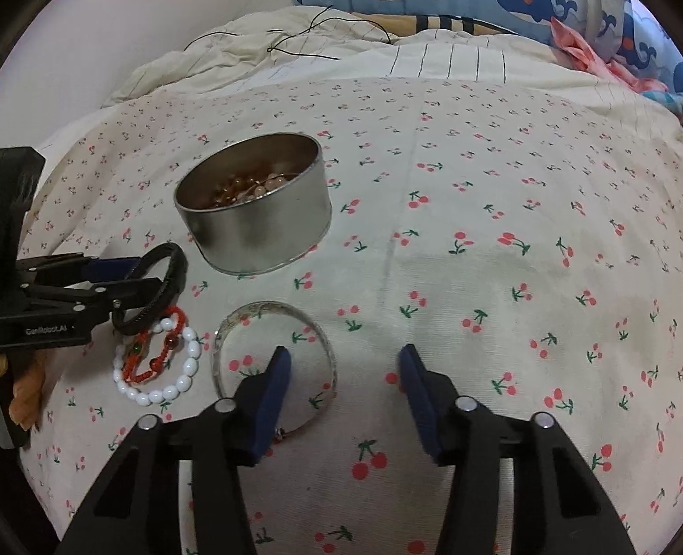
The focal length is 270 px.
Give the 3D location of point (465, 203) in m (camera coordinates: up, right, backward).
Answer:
(0.046, 0.077, -0.153)

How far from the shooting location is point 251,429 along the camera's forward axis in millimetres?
67

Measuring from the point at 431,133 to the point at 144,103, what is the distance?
0.574 m

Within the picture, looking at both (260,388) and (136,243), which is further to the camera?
(136,243)

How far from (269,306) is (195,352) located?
4.9 centimetres

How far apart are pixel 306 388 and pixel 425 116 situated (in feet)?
0.907

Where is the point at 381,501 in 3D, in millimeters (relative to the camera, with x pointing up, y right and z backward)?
(-81, 14, -74)

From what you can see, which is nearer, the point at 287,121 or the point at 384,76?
the point at 287,121

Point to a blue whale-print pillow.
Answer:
(521, 5)

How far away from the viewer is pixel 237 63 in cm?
56.5

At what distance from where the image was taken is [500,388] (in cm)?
9.3

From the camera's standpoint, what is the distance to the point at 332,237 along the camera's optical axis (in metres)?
0.160

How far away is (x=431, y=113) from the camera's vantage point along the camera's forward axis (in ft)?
0.816

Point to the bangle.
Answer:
(319, 330)

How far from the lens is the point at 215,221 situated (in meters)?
0.130

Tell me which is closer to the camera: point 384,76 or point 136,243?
point 136,243

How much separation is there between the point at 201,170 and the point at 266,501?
8.01 inches

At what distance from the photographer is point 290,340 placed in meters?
0.126

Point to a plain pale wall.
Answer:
(99, 33)

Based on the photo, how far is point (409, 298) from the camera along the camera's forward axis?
124 mm
